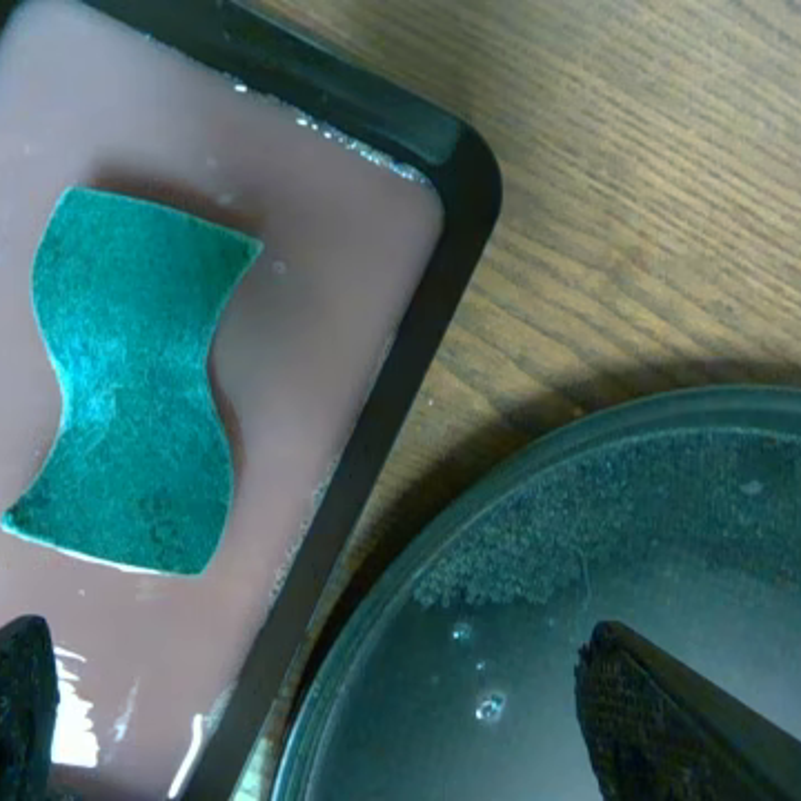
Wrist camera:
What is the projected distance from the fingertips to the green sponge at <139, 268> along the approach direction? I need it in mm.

roughly 150 millimeters

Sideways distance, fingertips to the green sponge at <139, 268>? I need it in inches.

left: 2.2 inches

